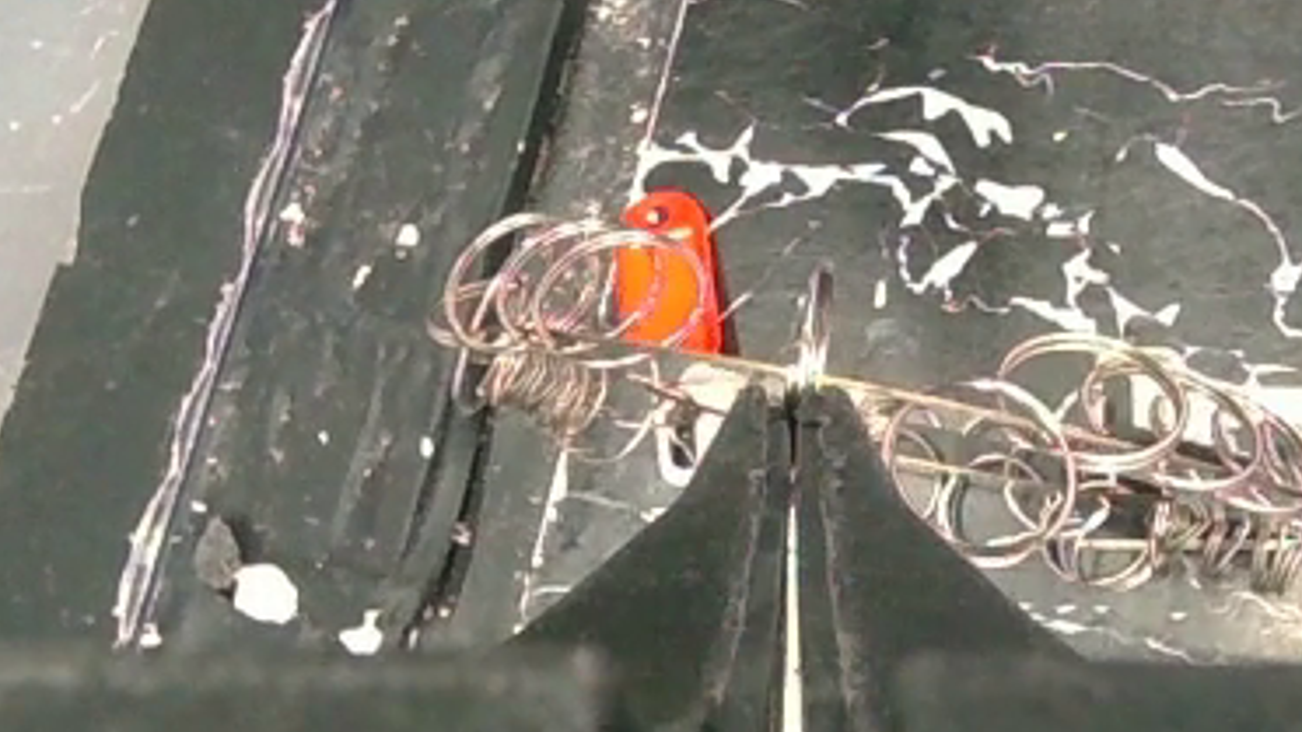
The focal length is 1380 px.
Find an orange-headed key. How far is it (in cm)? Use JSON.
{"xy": [663, 288], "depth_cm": 31.3}
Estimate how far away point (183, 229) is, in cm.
35.0
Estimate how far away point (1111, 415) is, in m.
0.29
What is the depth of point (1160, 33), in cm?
30.7
